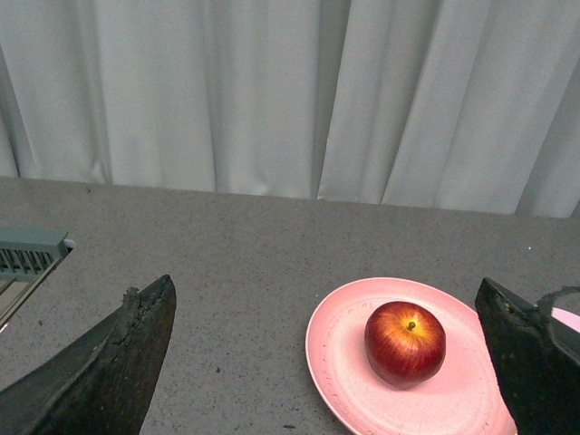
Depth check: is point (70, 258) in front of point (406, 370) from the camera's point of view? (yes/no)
no

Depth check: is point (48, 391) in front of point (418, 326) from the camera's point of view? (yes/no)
yes

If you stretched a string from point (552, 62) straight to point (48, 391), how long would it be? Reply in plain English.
They're about 28.8 inches apart.

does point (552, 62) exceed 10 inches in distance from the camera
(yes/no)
yes

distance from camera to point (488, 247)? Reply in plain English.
Its depth is about 24.5 inches.

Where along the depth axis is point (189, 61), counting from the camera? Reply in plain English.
The depth is 23.0 inches.

